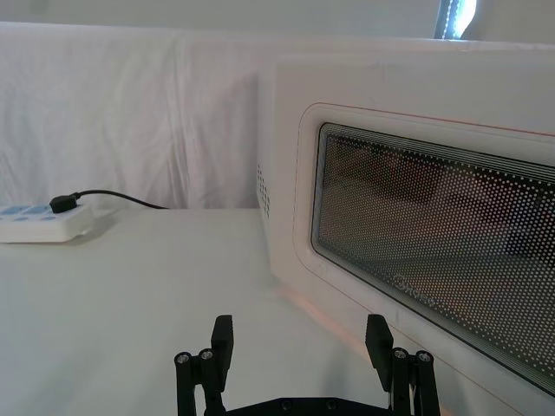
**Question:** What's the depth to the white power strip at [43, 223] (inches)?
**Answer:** 18.7 in

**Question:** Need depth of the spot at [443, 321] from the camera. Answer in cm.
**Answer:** 23.8 cm

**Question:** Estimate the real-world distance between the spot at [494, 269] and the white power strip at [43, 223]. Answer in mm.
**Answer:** 533 mm

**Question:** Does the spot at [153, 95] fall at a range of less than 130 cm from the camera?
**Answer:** yes

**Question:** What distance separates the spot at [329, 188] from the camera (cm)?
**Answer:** 30.3 cm

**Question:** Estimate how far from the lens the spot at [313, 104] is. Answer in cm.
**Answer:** 29.2 cm

